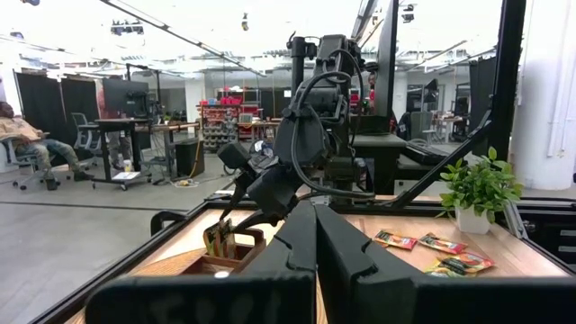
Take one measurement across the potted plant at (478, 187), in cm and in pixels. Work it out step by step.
True size ≈ 13.7 cm
Opposite edges: (455, 211), (504, 161)
Apparent size = √((504 − 455)² + (211 − 161)²) = 70 px
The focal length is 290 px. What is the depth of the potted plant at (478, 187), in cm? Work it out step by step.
Distance = focal length × true size / apparent size = 290 × 13.7 / 70 = 56.8 cm
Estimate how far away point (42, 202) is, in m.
3.048
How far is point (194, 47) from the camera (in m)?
4.549
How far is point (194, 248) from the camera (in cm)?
55.5
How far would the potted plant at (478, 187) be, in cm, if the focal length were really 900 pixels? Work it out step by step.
Distance = focal length × true size / apparent size = 900 × 13.7 / 70 = 176.1 cm
